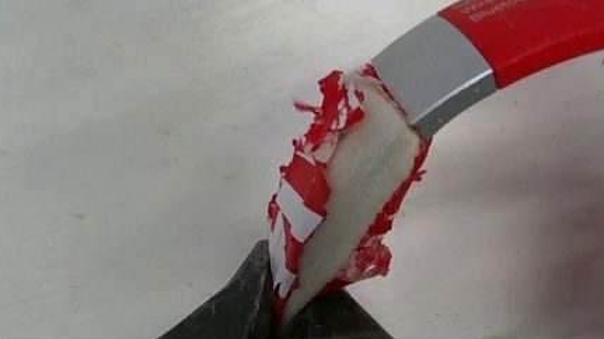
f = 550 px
Does the short grey metal collar exceed the width that fits between gripper fingers opened to 31 mm? Answer in JSON.
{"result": false}
To place the short grey metal collar at the torn white padding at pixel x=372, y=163, would a person move it down or up in the picture? Answer in JSON.
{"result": "down"}
Would moving the short grey metal collar left or right bring it to the horizontal centre of the image? Answer in JSON.
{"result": "left"}
